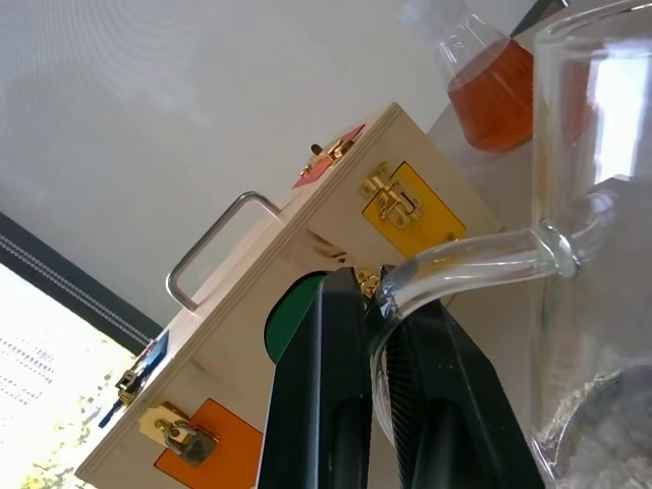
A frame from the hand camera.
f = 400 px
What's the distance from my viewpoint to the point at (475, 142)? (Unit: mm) 416 mm
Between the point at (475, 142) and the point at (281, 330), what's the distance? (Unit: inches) 11.8 in
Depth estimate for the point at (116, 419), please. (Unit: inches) 8.6 in
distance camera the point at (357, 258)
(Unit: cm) 25.6 cm
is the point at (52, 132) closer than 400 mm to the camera no
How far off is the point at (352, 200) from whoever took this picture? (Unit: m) 0.250 m
